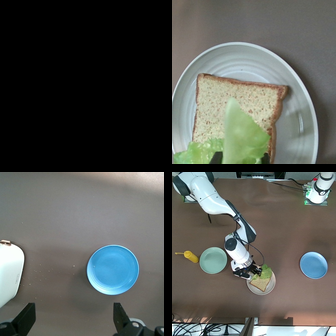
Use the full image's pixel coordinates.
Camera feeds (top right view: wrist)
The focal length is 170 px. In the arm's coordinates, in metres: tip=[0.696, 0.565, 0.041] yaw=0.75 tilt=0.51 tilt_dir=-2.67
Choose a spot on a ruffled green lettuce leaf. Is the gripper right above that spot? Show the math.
Ruffled green lettuce leaf: pixel (243, 139)
Spot straight below the gripper: (260, 151)
Error right in the picture ≈ 0.016 m, ignoring height (the point only appears left of the landing spot because of the viewpoint)
Error up in the picture ≈ 0.027 m
Picture right, in the arm's axes = (cos(yaw), sin(yaw)) = (cos(0.75), sin(0.75)) = (0.732, 0.682)
Picture up, in the arm's axes = (-sin(yaw), cos(yaw)) = (-0.682, 0.732)
Move = error right × picture right + error up × picture up = 0.016 × (0.732, 0.682) + 0.027 × (-0.682, 0.732) = (-0.007, 0.031) m
Target = tip + move = (0.696, 0.565) + (-0.007, 0.031) = (0.689, 0.596) m
Distance to move = √((-0.007)² + 0.031²) = 0.032 m
Lined up (within 0.02 m)? 0.032 ≥ 0.02, so no
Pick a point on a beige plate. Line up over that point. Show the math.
Beige plate: pixel (303, 127)
Spot straight below the gripper: (260, 151)
Error right in the picture ≈ 0.054 m
Error up in the picture ≈ 0.033 m
Picture right, in the arm's axes = (cos(yaw), sin(yaw)) = (cos(0.75), sin(0.75)) = (0.732, 0.682)
Picture up, in the arm's axes = (-sin(yaw), cos(yaw)) = (-0.682, 0.732)
Move = error right × picture right + error up × picture up = 0.054 × (0.732, 0.682) + 0.033 × (-0.682, 0.732) = (0.017, 0.061) m
Target = tip + move = (0.696, 0.565) + (0.017, 0.061) = (0.713, 0.626) m
Distance to move = √(0.017² + 0.061²) = 0.063 m
Lined up before the move (within 0.02 m)? 0.063 ≥ 0.02, so no
